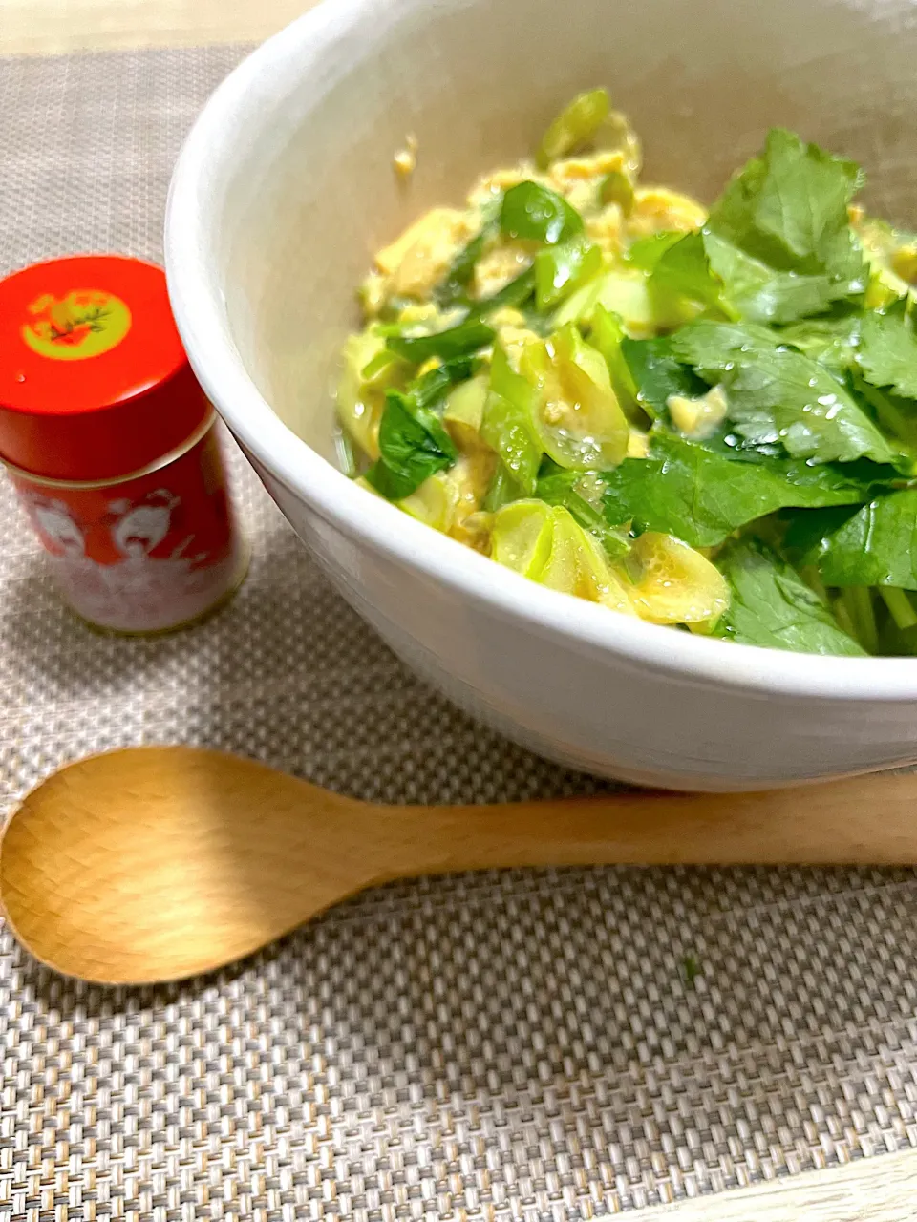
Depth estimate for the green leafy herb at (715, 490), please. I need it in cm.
23.8 cm
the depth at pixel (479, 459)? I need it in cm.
26.6 cm
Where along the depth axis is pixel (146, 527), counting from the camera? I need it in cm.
27.2 cm
